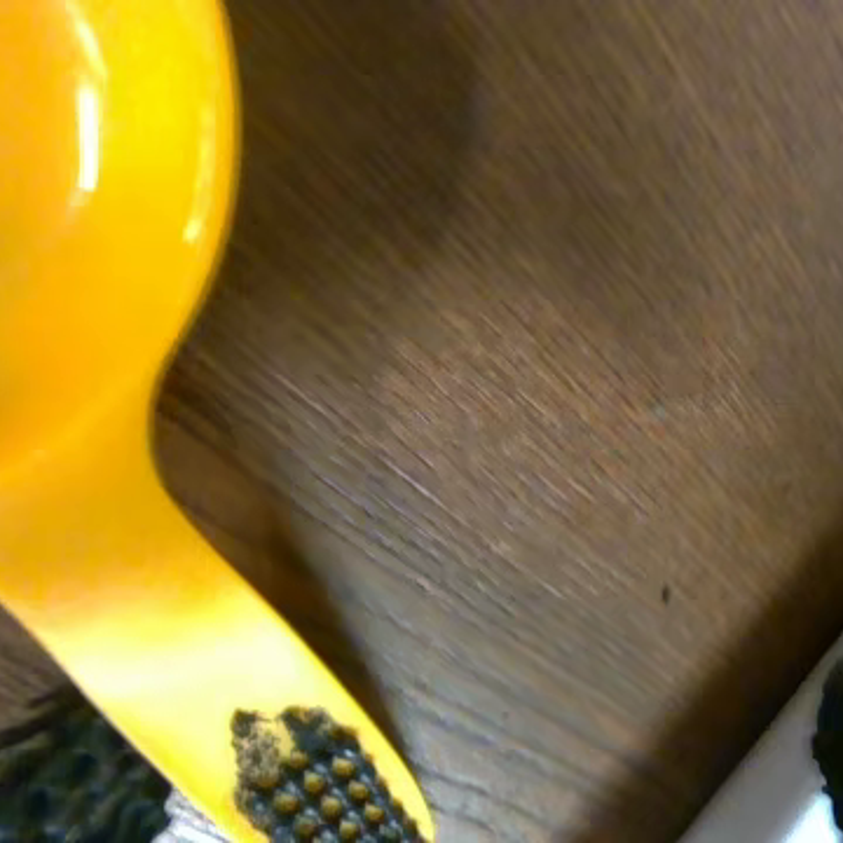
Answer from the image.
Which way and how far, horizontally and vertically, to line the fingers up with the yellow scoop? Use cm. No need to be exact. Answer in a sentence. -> I'd say 5 cm to the left and 6 cm up.
